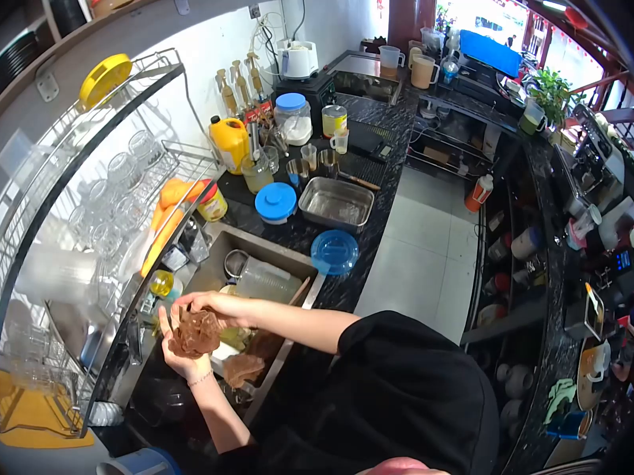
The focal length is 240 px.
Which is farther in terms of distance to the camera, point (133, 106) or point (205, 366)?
point (205, 366)

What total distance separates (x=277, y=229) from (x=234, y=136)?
1.191 feet

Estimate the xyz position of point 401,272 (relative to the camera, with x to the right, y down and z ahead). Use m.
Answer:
(0.595, 0.243, 1.625)

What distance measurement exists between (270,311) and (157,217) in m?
0.330

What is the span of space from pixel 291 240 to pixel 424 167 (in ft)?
5.756

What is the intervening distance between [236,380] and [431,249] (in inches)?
61.95

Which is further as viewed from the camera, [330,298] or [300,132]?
[300,132]

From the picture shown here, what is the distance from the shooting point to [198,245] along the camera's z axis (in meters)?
0.769

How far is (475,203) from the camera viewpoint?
1.848 meters

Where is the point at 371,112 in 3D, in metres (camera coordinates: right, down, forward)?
(0.284, -0.631, 1.093)

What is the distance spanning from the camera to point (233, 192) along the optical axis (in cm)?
86.2

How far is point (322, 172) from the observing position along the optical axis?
2.668 feet

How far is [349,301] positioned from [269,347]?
0.277 m

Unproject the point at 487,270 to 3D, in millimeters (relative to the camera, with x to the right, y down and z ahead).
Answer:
(1279, 237, 1474)

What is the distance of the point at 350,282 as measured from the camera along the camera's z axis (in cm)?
66.5

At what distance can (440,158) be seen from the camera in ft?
5.641

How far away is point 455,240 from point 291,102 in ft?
5.144

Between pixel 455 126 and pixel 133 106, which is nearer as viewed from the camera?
pixel 133 106

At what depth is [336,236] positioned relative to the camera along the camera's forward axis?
692mm

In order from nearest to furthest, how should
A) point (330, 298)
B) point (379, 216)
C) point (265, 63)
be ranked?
point (330, 298)
point (379, 216)
point (265, 63)

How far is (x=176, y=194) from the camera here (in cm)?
44.2

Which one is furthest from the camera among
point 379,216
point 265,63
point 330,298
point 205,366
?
point 265,63

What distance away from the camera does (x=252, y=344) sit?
2.314 ft
